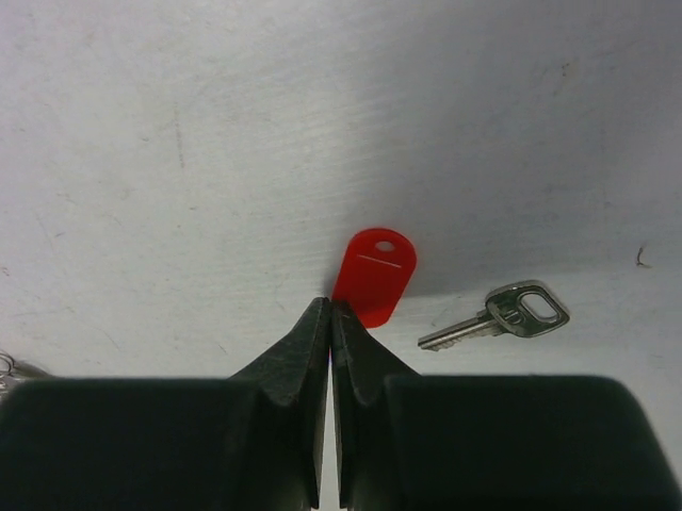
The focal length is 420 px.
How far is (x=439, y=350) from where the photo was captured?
0.523 ft

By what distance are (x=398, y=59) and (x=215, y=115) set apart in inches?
1.94

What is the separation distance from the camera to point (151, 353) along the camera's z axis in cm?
21.9

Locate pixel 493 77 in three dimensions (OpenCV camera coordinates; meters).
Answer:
(0.033, -0.037, 0.088)

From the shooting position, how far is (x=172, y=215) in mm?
140

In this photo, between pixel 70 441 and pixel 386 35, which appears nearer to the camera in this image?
pixel 70 441

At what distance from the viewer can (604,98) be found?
0.085 meters

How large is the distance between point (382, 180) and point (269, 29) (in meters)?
0.045

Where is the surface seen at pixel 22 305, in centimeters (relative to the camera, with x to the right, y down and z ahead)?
(-16.3, 2.6, 21.4)

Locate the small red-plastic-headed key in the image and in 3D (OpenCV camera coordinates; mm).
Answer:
(375, 272), at (12, 6, 133)

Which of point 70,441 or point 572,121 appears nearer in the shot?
point 70,441

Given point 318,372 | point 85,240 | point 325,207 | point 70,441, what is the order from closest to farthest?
point 70,441 < point 318,372 < point 325,207 < point 85,240

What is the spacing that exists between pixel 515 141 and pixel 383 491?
0.085 m

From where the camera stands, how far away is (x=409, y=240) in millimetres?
124

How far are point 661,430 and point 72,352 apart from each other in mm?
293

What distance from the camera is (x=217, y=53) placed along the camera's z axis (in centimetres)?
9.7

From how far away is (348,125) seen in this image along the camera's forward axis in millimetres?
103

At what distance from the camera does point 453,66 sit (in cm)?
8.8
